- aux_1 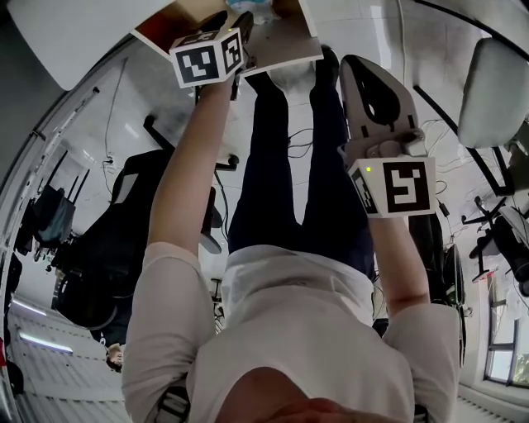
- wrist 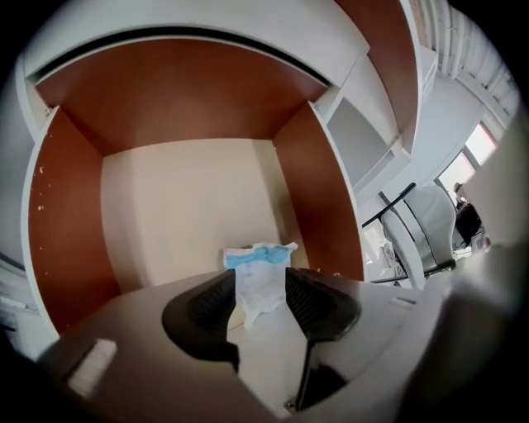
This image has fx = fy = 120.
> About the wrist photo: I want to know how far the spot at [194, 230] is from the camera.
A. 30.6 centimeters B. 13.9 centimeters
B
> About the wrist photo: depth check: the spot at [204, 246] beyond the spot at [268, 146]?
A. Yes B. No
B
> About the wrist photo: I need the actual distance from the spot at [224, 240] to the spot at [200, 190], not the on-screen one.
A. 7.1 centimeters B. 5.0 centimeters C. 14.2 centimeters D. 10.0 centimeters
A
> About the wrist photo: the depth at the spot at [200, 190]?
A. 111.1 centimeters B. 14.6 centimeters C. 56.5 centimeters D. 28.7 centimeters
B
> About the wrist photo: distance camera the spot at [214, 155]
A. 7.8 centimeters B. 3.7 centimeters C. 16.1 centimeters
C
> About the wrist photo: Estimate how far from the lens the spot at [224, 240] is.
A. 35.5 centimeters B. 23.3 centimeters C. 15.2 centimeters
C
